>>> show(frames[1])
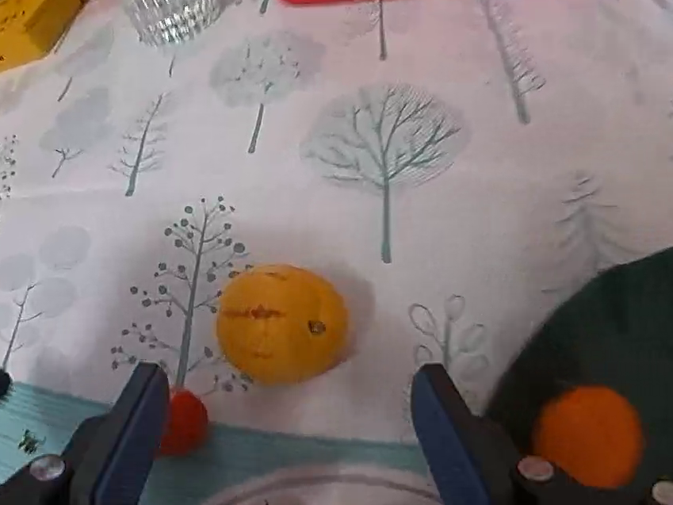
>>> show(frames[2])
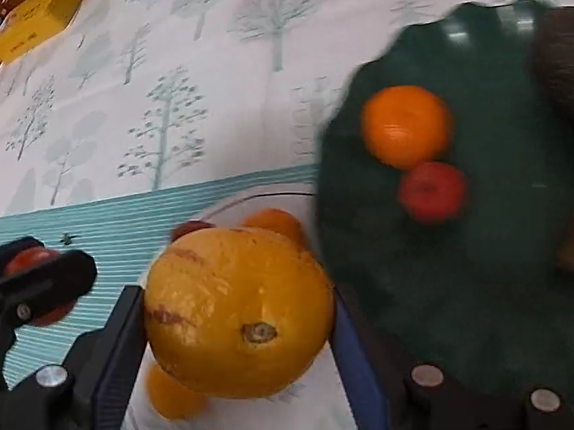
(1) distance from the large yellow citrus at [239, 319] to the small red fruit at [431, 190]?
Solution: 12.9cm
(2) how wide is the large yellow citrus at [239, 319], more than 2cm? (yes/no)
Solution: yes
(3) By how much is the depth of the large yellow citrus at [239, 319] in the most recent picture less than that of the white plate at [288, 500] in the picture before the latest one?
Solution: 9.6cm
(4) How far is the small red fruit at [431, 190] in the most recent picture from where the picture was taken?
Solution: 18.4cm
